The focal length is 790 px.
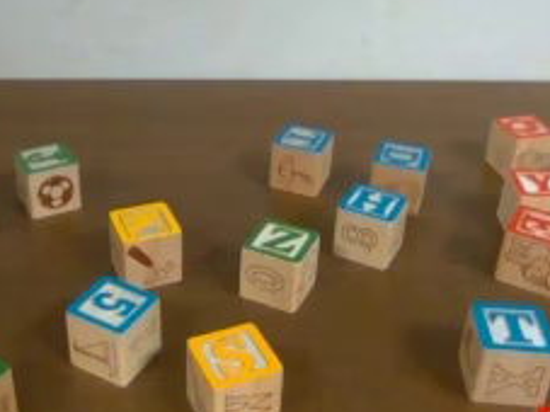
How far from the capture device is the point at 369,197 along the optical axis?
0.42 meters

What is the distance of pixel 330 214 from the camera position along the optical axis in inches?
18.24

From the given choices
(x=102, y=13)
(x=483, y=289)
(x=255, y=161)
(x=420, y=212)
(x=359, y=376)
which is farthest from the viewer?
(x=102, y=13)

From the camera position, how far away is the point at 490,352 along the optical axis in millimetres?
328

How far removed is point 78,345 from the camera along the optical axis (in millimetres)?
336

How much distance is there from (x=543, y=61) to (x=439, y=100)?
0.10 m

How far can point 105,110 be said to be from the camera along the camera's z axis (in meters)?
0.56

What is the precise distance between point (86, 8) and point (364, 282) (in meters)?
0.32

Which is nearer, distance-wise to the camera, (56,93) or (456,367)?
(456,367)

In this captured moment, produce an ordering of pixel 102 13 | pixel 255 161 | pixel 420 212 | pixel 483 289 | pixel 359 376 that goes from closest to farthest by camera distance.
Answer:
pixel 359 376 < pixel 483 289 < pixel 420 212 < pixel 255 161 < pixel 102 13

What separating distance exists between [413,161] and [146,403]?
0.21m

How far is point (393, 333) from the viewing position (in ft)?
1.24

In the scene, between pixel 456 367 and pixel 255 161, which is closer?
pixel 456 367

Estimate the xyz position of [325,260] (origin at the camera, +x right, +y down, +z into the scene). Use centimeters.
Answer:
(2.6, 2.9, 42.5)

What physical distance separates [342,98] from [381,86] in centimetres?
4.0

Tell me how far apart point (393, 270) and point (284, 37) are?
0.26 metres

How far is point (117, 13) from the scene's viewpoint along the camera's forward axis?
0.58 metres

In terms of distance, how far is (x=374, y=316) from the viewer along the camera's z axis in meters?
0.39

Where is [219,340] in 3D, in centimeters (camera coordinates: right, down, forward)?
(-2.3, 5.4, 32.0)

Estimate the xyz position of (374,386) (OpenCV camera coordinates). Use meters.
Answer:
(0.042, 0.078, 0.348)

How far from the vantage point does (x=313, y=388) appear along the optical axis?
34.4cm

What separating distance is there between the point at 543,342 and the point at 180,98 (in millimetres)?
345
